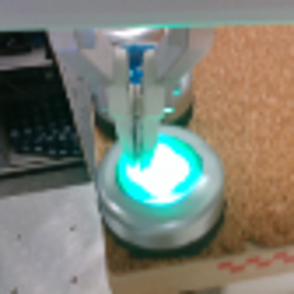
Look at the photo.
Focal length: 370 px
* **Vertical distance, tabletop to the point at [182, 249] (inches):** 0.0
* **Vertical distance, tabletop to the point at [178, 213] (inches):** 1.3
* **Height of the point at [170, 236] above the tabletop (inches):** 0.9
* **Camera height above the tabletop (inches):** 7.5
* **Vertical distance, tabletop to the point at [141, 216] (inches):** 1.3
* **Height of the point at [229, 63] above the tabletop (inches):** 0.0
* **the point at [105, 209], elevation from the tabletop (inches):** 1.1
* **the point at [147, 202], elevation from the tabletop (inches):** 1.4
